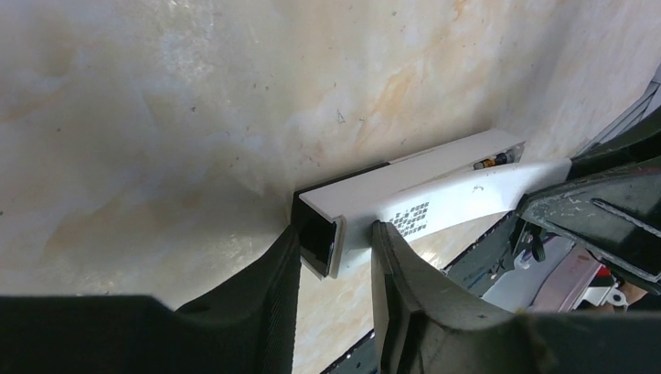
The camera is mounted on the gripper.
pixel (x=471, y=366) z distance from camera (cm): 4.9
camera-to-pixel (x=574, y=339) distance (cm): 3.4
depth reading for pixel (x=340, y=26) (cm): 12.2
